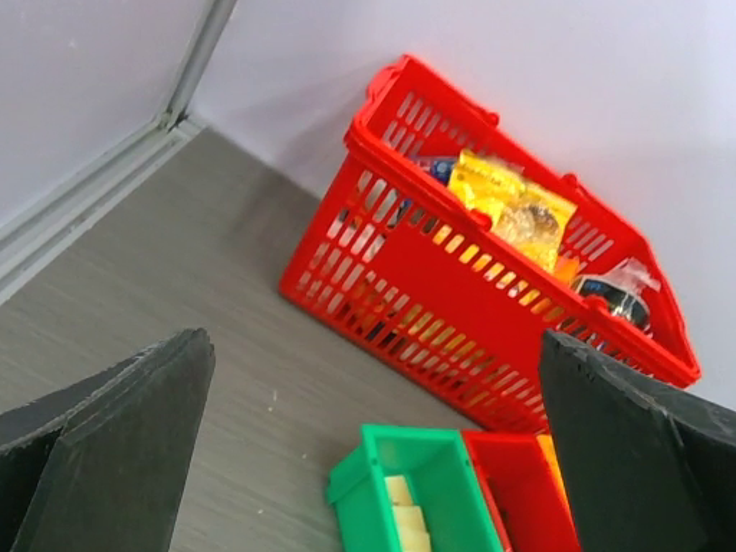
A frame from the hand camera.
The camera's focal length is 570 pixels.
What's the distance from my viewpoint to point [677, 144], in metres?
Approx. 0.755 m.
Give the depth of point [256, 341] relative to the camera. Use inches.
Approx. 23.4 in.
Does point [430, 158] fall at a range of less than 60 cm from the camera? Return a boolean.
False
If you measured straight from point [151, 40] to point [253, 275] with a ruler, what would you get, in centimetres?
Approx. 28.2 cm.
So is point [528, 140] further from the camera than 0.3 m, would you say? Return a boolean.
True
